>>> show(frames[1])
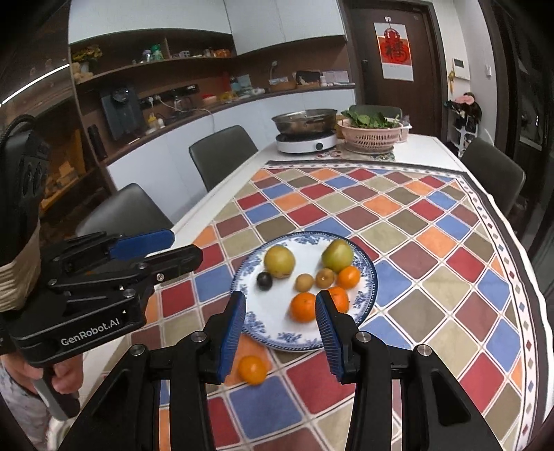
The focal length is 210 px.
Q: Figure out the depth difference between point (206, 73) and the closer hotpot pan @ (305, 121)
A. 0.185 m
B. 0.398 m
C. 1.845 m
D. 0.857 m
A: D
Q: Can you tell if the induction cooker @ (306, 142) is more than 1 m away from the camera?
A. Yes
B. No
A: B
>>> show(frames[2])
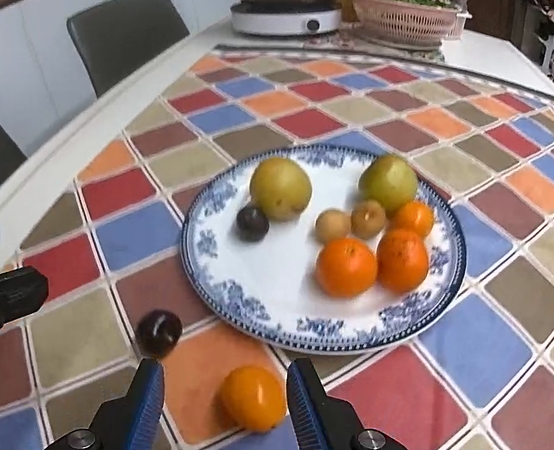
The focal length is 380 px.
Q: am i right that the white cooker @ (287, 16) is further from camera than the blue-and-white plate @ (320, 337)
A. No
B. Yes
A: B
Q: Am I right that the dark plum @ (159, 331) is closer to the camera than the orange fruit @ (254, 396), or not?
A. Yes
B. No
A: B
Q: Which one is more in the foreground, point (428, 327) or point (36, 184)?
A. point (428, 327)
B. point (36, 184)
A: A
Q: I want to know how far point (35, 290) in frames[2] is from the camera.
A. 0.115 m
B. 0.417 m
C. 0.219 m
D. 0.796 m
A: A
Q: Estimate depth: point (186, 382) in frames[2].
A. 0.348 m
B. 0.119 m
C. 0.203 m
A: C
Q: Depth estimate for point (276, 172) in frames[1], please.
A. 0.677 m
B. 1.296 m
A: A
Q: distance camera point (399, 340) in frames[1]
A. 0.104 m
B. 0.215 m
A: B
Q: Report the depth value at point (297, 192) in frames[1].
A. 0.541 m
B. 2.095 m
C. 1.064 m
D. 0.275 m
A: A
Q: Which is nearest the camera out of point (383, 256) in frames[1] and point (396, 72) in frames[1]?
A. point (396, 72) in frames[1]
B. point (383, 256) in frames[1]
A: B
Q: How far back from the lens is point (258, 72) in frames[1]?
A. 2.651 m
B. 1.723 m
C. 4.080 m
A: B
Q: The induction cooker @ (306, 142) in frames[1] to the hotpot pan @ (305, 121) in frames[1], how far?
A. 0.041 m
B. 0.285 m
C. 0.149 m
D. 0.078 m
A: D
